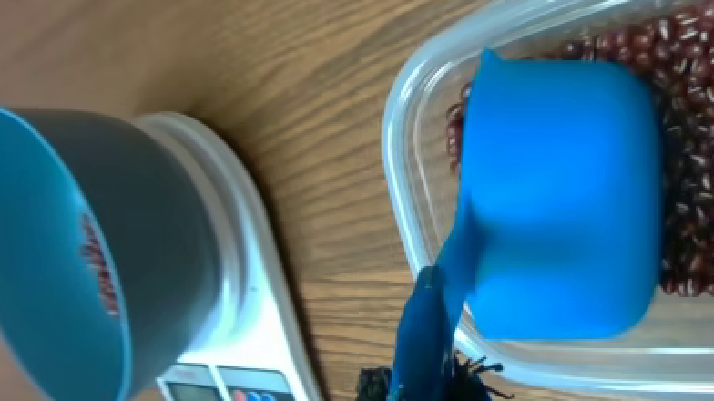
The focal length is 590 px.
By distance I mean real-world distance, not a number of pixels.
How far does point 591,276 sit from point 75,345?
33.1cm

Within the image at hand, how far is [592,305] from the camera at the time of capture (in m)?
0.158

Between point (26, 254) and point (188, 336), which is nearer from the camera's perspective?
point (188, 336)

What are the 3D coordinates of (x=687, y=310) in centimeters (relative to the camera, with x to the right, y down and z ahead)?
(10.8, 3.6, 18.0)

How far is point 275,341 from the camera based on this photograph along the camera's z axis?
1.149ft

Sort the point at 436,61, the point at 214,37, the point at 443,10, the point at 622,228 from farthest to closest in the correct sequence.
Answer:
the point at 214,37
the point at 443,10
the point at 436,61
the point at 622,228

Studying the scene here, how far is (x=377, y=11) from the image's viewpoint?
10.76 inches

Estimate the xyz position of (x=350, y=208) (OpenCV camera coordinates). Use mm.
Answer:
(-2, 4, 316)

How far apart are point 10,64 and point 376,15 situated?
382 millimetres

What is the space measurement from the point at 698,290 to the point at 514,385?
4.75 inches

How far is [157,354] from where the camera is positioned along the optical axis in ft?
0.988

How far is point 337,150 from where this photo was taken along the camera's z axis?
1.021 feet

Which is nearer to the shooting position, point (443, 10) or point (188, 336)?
point (443, 10)

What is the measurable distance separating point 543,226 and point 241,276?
22.0 centimetres

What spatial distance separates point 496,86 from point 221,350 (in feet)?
0.926

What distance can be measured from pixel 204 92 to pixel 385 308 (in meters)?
0.169

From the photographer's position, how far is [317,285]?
0.348m

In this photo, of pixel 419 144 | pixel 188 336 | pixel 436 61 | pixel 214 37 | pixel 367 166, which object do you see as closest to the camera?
pixel 436 61

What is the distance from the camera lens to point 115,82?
429 millimetres

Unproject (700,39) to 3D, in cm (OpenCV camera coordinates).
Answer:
(10.3, -4.8, 16.3)

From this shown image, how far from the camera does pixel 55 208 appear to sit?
1.298 feet

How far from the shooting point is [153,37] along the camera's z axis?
38.8cm

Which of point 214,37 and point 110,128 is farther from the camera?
point 214,37
